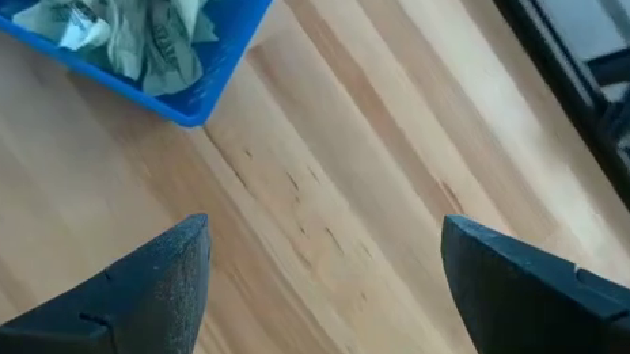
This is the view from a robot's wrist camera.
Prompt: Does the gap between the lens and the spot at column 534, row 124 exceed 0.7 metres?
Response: No

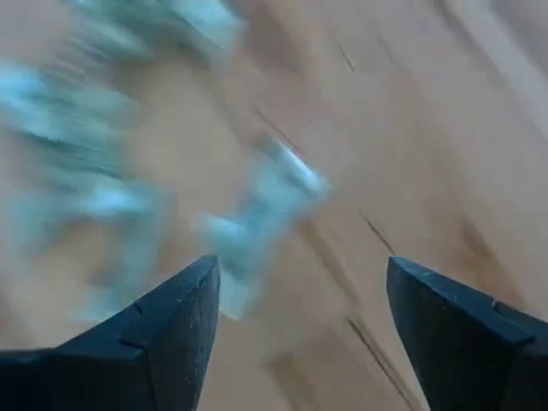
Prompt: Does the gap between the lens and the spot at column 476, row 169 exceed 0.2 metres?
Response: No

